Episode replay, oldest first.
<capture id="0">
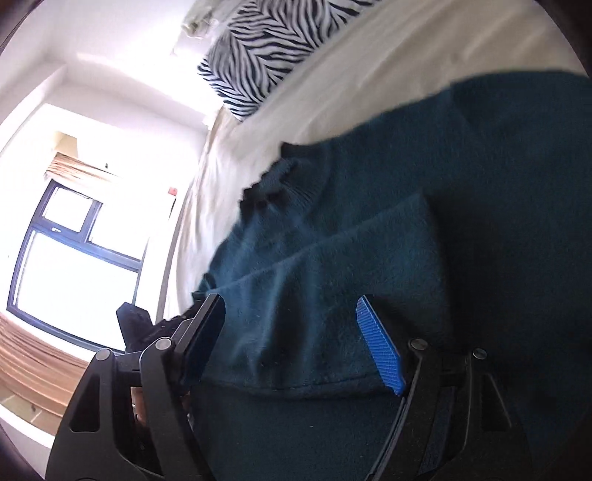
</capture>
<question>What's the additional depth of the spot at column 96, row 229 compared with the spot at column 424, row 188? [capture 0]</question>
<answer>Close to 1.88 m.</answer>
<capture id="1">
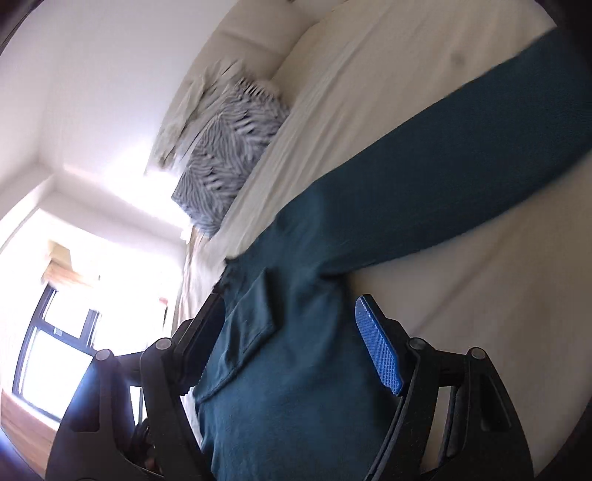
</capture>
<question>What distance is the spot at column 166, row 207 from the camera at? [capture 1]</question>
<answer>Approximately 2.16 m.</answer>
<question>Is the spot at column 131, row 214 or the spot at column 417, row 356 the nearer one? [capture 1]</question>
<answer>The spot at column 417, row 356 sits closer.</answer>
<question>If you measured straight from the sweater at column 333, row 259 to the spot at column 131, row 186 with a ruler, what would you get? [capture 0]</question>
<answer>That's roughly 2.93 m.</answer>
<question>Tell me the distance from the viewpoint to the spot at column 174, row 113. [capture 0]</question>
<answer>I'd estimate 1.86 m.</answer>
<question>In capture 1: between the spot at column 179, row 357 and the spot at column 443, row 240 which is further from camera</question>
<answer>the spot at column 443, row 240</answer>
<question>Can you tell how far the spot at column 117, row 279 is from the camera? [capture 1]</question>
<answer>The depth is 2.20 m.</answer>
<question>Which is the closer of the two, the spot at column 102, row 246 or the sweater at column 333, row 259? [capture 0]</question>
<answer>The sweater at column 333, row 259 sits closer.</answer>
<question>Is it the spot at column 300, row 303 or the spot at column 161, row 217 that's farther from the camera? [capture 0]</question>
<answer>The spot at column 161, row 217 is more distant.</answer>
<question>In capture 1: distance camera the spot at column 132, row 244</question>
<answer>It's 2.06 m away.</answer>
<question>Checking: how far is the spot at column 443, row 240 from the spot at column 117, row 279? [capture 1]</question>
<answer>roughly 3.09 m</answer>
